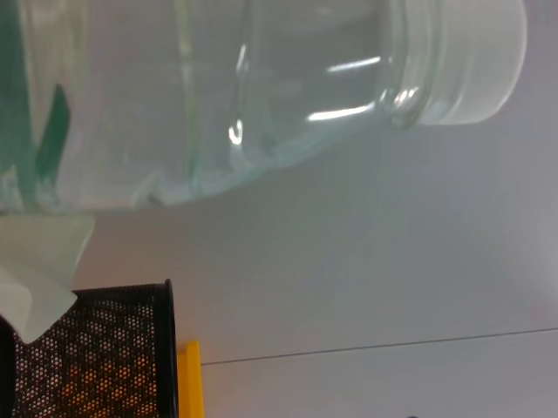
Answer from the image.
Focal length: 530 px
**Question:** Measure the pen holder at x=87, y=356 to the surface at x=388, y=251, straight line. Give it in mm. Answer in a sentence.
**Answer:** The distance from the pen holder at x=87, y=356 to the surface at x=388, y=251 is 293mm.

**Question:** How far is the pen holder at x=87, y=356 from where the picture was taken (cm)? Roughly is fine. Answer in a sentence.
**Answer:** The estimated depth of the pen holder at x=87, y=356 from the camera is 26cm.

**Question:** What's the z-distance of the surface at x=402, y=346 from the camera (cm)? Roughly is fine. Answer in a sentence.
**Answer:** Measured from the camera, the surface at x=402, y=346 is 56cm away.

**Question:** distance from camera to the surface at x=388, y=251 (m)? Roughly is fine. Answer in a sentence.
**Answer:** The estimated depth of the surface at x=388, y=251 from the camera is 0.48m.

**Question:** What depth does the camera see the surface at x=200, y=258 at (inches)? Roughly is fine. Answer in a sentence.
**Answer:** Seen from the camera, the surface at x=200, y=258 lies at a depth of 18in.

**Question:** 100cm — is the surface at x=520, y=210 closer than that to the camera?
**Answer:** Yes

